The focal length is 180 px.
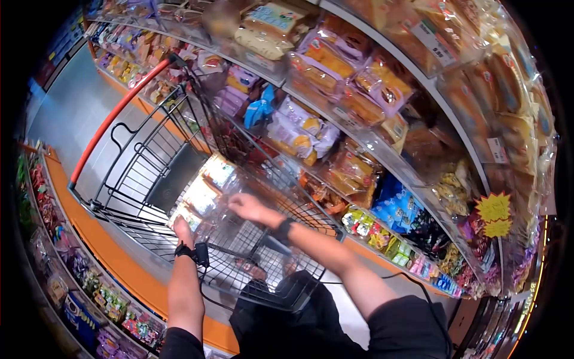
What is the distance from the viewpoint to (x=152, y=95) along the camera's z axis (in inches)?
29.82

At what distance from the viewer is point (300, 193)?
0.866 m

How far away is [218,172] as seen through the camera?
0.714 metres

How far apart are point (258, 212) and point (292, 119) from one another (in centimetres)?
33.9

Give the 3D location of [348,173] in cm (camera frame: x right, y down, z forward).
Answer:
(20.4, -3.3, 59.3)

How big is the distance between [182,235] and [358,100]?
1.854 feet

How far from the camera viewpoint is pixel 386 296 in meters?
0.218

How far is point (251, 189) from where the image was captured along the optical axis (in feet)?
3.051

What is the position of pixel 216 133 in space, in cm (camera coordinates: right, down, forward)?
(-32.5, -22.6, 77.4)

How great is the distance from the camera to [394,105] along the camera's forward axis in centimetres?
31.5

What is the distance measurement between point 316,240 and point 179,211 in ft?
1.816

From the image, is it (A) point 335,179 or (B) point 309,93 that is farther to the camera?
(A) point 335,179

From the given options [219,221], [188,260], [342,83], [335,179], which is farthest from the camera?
[219,221]

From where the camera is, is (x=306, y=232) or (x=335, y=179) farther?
(x=335, y=179)

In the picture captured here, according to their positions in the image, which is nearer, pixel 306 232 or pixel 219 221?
pixel 306 232

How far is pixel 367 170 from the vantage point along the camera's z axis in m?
0.599

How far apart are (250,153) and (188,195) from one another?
353 millimetres

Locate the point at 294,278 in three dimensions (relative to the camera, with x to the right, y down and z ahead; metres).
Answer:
(0.028, 0.407, 0.712)

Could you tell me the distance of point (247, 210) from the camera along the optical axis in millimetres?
466

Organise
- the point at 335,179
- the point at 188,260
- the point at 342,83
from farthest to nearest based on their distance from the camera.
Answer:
the point at 335,179 > the point at 188,260 > the point at 342,83

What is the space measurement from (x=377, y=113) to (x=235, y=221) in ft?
2.489

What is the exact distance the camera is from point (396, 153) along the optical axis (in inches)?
18.72

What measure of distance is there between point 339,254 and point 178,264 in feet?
1.203
